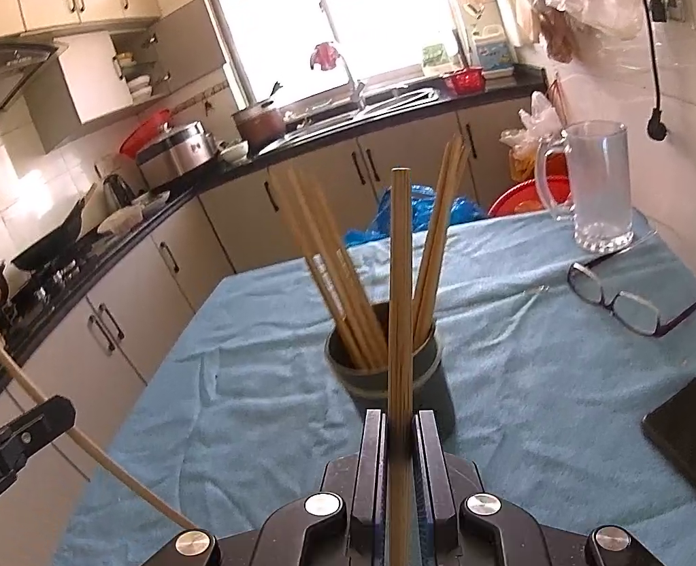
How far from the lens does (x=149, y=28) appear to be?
1.77 meters

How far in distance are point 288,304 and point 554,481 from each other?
0.43 meters

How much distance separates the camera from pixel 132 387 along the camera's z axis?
1160 millimetres

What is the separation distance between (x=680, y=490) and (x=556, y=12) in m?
1.00

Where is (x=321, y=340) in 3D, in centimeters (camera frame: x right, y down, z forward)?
(-3.2, 6.7, 48.8)

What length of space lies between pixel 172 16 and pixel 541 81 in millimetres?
1824

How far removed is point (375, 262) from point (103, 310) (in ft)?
3.09

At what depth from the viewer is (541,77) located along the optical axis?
1234mm

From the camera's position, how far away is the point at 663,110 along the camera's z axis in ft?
1.65

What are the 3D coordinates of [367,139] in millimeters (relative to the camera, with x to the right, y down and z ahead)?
(63, -518, 1454)

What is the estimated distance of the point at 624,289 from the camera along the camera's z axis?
0.38 metres

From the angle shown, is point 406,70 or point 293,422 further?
point 406,70

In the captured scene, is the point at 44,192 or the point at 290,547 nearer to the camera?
the point at 290,547

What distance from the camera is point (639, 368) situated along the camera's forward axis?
0.29 metres

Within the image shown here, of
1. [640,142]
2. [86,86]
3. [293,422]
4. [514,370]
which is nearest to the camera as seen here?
[514,370]

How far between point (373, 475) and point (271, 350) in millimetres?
434

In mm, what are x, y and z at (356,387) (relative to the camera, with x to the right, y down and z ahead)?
(5, 70, 277)

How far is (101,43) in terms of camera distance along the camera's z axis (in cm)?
143.3

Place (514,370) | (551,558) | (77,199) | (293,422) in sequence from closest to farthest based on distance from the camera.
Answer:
(551,558) → (514,370) → (293,422) → (77,199)

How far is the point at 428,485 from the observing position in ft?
0.27

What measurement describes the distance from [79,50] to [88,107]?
28.9 centimetres

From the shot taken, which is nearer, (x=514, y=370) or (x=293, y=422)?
(x=514, y=370)

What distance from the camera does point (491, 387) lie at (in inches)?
13.40
